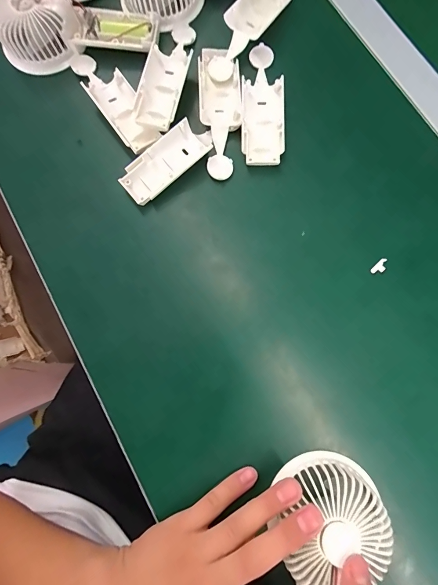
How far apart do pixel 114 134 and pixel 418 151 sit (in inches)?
12.72

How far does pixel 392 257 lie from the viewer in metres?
0.40

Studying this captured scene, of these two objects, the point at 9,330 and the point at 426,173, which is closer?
the point at 426,173

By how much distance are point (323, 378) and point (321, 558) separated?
0.25 m

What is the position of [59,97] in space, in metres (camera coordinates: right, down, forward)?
(-0.169, -0.208, 0.356)

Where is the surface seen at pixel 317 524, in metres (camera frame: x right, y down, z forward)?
(0.065, 0.151, 0.218)

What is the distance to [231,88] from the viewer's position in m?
0.32

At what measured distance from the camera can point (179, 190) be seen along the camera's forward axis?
31.7 cm

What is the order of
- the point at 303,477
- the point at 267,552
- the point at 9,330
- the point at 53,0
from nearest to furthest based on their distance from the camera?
the point at 267,552, the point at 303,477, the point at 53,0, the point at 9,330

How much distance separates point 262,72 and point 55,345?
17.06 inches

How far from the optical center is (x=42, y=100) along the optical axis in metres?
0.36

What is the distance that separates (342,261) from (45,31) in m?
0.39

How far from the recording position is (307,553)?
0.740ft

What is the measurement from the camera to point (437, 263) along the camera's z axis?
0.39 metres

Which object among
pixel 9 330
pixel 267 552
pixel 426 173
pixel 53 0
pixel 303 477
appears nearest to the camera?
pixel 267 552

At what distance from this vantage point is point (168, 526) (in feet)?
0.85

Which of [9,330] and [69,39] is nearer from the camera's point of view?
[69,39]

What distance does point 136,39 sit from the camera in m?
0.32

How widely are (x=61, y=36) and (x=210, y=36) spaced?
0.477 ft

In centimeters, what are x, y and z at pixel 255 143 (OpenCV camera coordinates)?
(3.6, -14.3, 31.2)

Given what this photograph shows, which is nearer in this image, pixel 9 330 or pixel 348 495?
pixel 348 495

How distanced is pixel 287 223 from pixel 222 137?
0.11m

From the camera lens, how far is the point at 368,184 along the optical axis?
0.37m
